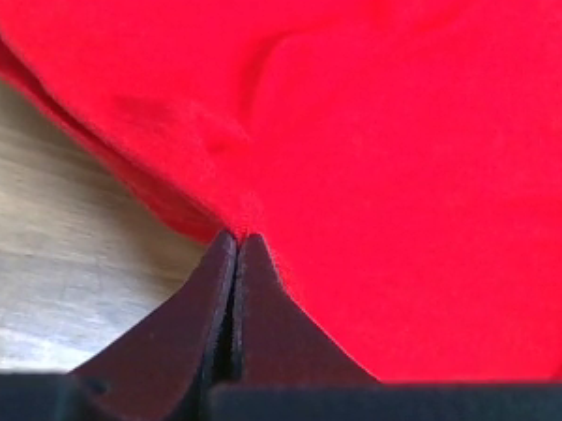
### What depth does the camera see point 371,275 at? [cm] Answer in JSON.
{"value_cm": 36.0}

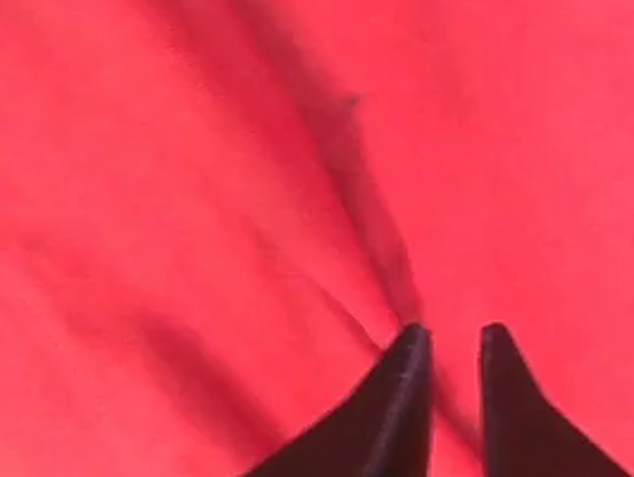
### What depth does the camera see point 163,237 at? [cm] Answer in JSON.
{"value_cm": 19.9}

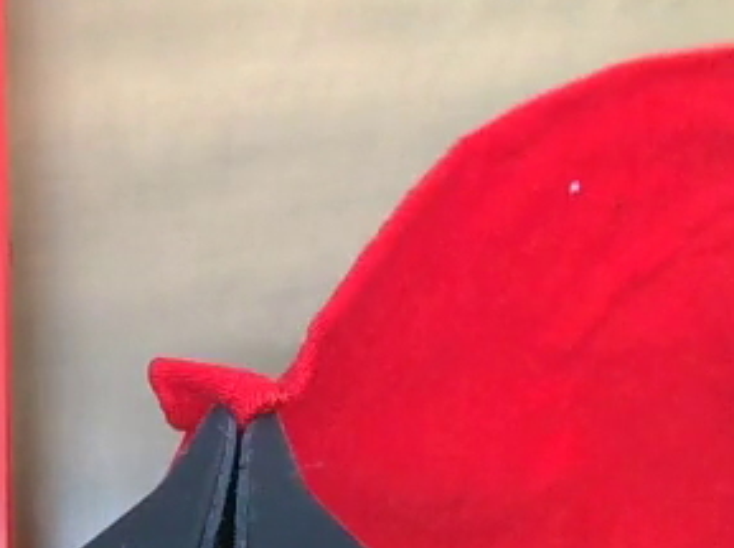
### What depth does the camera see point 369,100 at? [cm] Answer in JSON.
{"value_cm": 51.6}

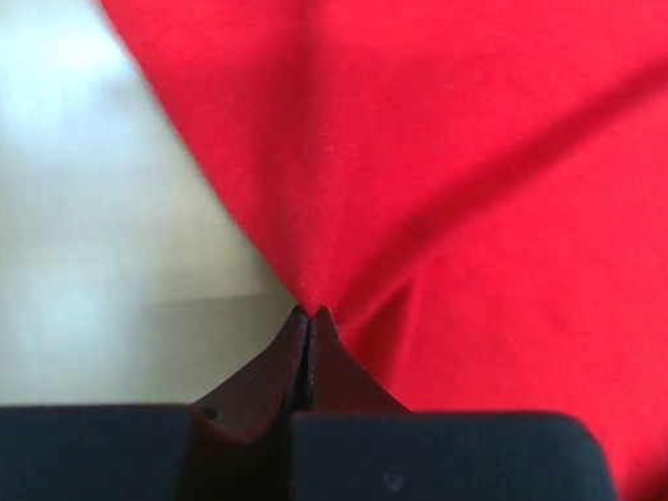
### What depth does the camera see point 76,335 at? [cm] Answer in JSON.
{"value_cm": 14.8}

